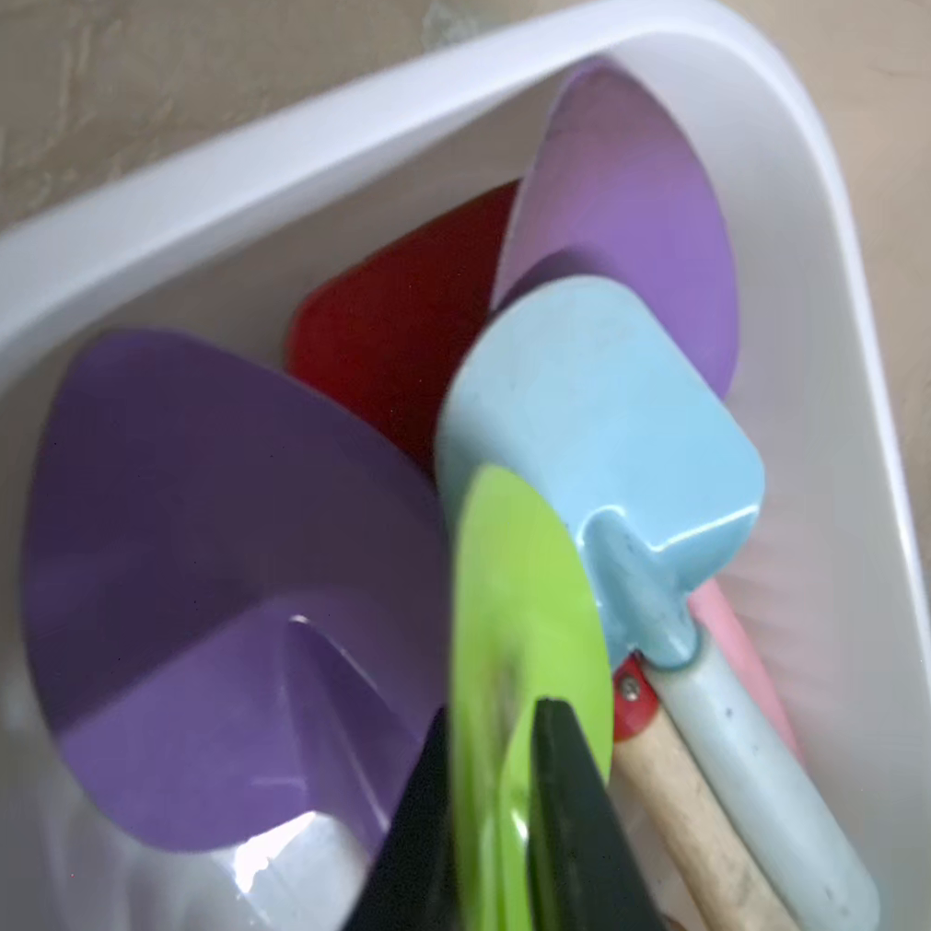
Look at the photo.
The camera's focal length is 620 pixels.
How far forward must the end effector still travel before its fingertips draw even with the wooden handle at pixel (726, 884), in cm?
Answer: 1.5 centimetres
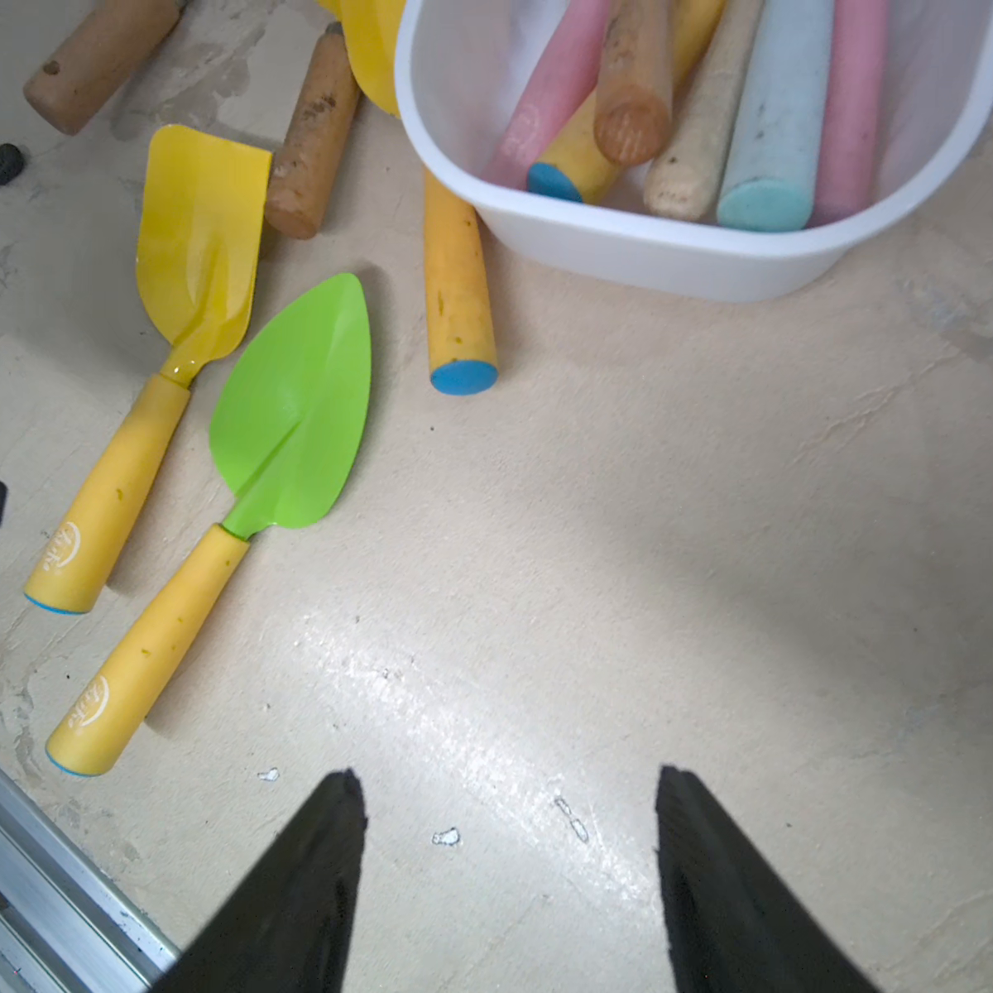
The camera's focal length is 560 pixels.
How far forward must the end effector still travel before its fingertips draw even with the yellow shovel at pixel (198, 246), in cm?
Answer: 20.8 centimetres
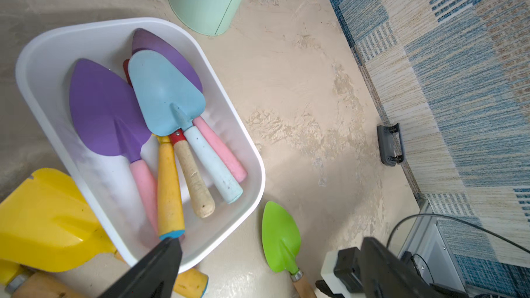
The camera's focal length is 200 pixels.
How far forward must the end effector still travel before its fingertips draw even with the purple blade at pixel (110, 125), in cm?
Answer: 14.3 centimetres
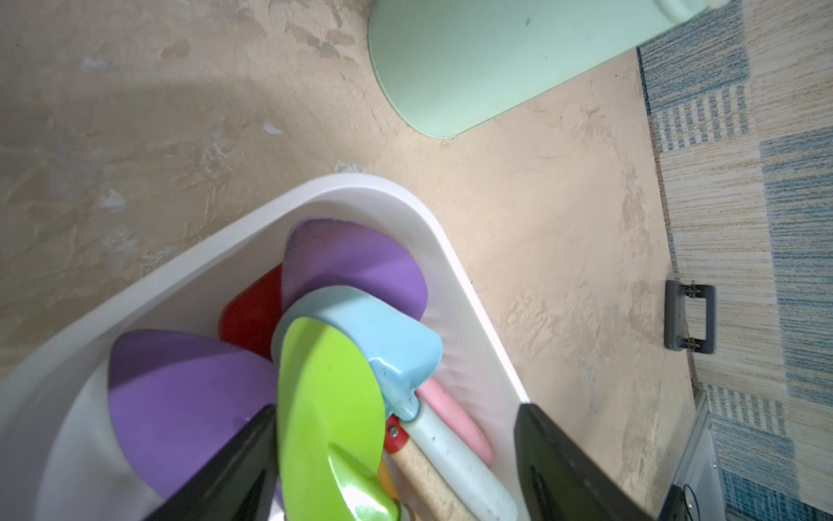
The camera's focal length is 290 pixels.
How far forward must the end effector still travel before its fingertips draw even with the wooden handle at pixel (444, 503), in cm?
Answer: 2.4 centimetres
